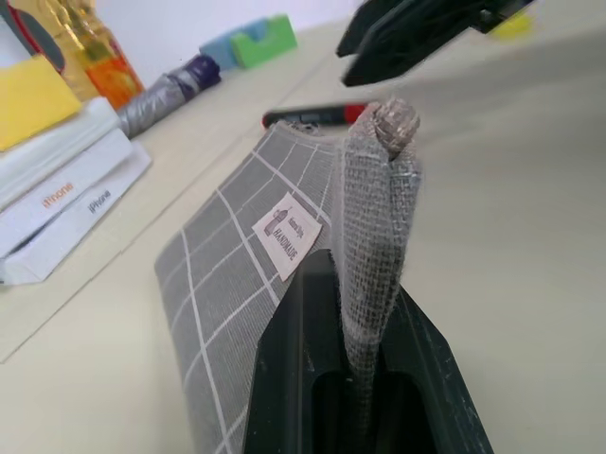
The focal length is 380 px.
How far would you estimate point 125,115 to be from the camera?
1.639 feet

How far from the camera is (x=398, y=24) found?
0.164 metres

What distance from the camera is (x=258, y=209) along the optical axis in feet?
0.569

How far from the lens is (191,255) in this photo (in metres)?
0.200

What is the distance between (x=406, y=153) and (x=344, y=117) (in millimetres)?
254

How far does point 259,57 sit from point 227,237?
508 mm

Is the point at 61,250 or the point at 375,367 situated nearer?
the point at 375,367

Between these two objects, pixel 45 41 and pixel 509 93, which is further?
pixel 45 41

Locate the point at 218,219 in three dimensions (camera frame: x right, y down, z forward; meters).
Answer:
(-0.046, -0.006, 0.205)

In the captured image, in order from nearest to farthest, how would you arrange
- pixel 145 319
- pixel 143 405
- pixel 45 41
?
pixel 143 405, pixel 145 319, pixel 45 41

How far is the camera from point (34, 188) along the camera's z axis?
296mm

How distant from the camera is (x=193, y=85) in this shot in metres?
0.555

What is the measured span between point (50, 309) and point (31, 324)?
0.013 metres

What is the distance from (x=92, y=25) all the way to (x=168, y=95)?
0.135m

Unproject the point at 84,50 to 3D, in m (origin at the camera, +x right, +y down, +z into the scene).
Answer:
(-0.296, -0.245, 0.502)

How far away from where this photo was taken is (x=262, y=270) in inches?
5.48

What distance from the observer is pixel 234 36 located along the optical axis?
1.957ft

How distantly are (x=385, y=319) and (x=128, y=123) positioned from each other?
52.7cm

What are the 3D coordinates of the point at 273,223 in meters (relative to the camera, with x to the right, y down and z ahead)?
(-0.012, -0.003, 0.152)

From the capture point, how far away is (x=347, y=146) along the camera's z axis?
6.3cm

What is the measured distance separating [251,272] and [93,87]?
515 mm

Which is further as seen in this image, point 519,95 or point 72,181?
point 72,181

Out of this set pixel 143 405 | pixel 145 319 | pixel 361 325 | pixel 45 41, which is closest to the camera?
pixel 361 325
